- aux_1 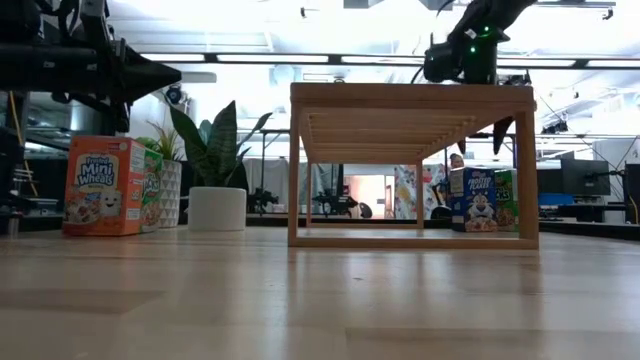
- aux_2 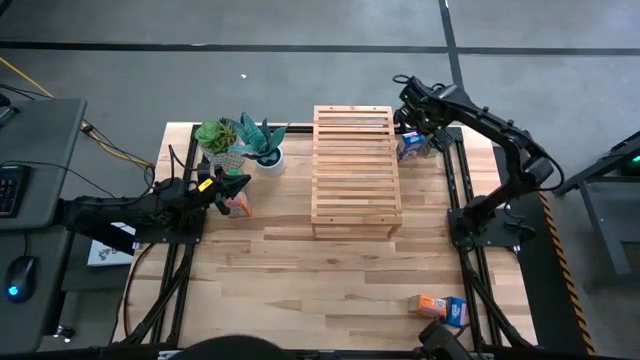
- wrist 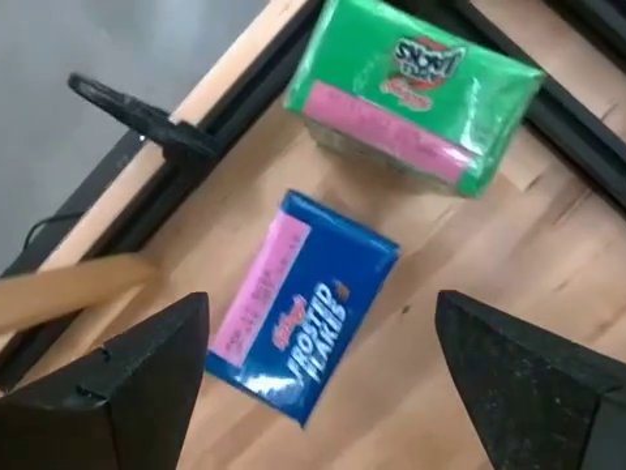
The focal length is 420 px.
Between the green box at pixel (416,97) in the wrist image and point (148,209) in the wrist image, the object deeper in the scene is point (148,209) in the wrist image.
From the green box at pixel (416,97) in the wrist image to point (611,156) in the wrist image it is 15.8 cm.
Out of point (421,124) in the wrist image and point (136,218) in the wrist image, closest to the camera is point (421,124) in the wrist image.
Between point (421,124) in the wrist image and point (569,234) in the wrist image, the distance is 16.4 cm.
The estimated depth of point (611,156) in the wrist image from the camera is 23.1 cm.
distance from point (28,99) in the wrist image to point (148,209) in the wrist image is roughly 119.9 cm
